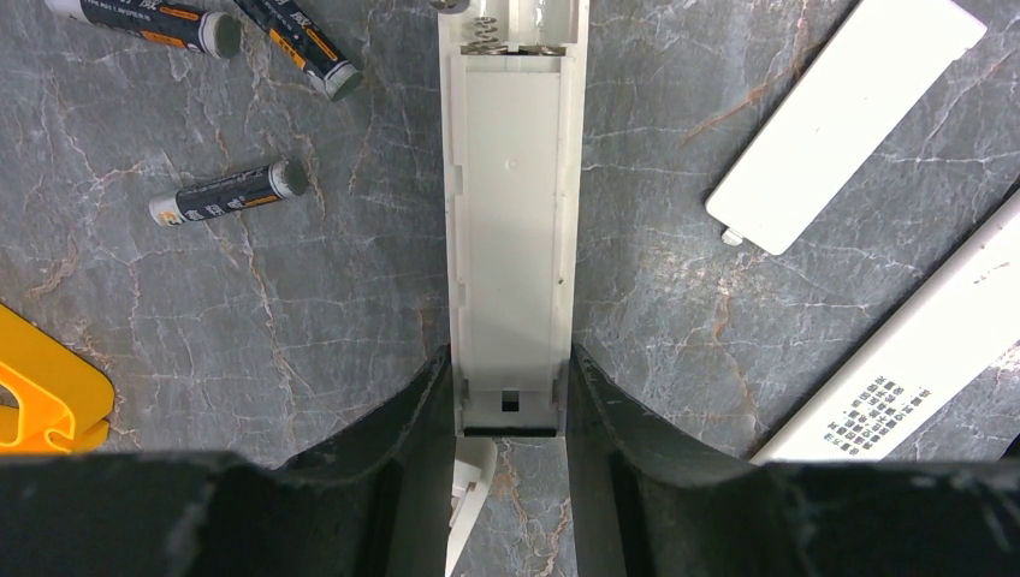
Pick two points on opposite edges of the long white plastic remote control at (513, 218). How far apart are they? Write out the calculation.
Real size ≈ 2.8 cm
Endpoints: (446, 218), (577, 218)
Size in the image = 577 − 446 = 131 px
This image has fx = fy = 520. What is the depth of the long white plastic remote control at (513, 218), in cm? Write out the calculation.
Depth = focal length × real size ÷ size in the image = 520 × 2.8 ÷ 131 = 11.1 cm
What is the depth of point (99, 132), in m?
0.141
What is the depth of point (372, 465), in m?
0.069
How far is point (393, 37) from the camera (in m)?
0.124
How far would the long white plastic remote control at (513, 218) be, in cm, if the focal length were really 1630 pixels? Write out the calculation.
Depth = focal length × real size ÷ size in the image = 1630 × 2.8 ÷ 131 = 34.8 cm
